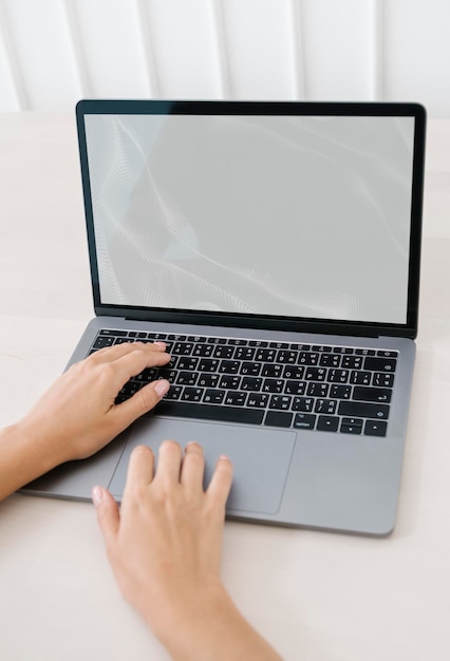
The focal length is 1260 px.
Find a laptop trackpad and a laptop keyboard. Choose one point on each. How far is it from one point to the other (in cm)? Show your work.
Laptop trackpad: at (231, 441), depth ≈ 104.0 cm
Laptop keyboard: at (267, 381), depth ≈ 108.4 cm
Offset across the image ≈ 5.7 cm
Depth offset = 108.4 − 104.0 = 4.4 cm
Distance = √(offset across the image² + depth offset²) = √(5.7² + 4.4²) = 7.2 cm
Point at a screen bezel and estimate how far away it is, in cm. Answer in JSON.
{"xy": [263, 109], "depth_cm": 108.5}
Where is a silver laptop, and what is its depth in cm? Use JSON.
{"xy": [261, 294], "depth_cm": 114.1}
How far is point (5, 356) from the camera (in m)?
1.193
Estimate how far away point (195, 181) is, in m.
1.125
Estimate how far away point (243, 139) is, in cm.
109.8
